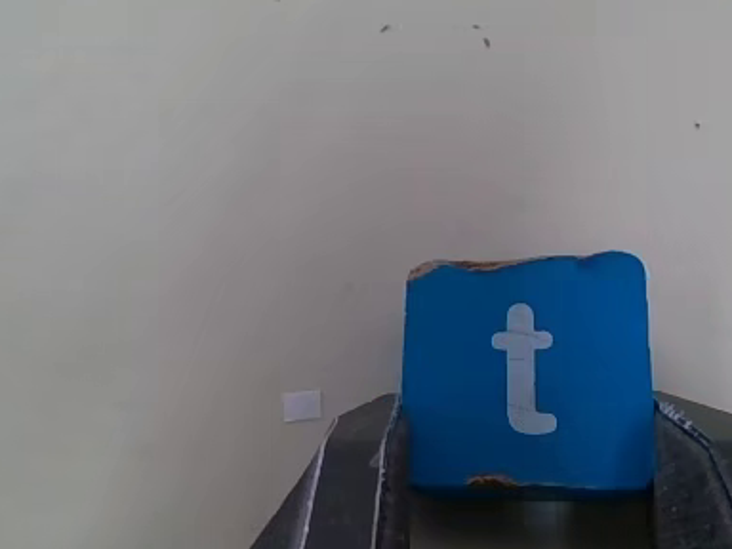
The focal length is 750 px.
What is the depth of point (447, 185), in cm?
12.5
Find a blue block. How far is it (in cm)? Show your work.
Pixel: (527, 372)
Edge pixels: (405, 372), (650, 372)
Span in pixels = 650 − 405 = 245 px
Physical span ≈ 3.2 cm
Depth = focal length × physical span ÷ span in pixels = 750 × 3.2 ÷ 245 = 9.8 cm
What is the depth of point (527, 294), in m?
0.102
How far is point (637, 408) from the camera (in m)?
0.094
